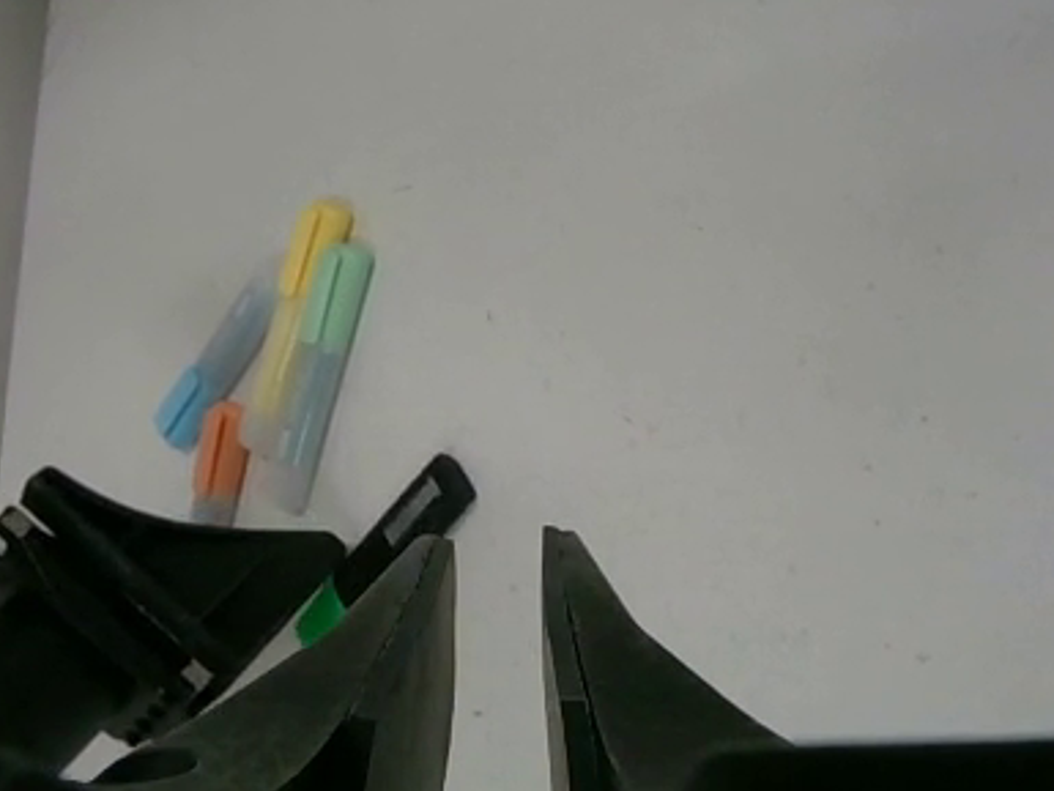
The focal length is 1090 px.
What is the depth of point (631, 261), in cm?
36.8
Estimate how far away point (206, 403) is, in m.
0.525
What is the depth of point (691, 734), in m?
0.079
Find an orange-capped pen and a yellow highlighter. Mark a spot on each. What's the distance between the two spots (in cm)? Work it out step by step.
Orange-capped pen: at (223, 461), depth ~ 50.1 cm
Yellow highlighter: at (327, 223), depth ~ 46.7 cm
Difference in the image plane ~ 11.8 cm
Depth difference = 50.1 - 46.7 = 3.4 cm
Straight-line distance = sqrt(difference in the image plane**2 + depth difference**2) = sqrt(11.8**2 + 3.4**2) = 12.3 cm
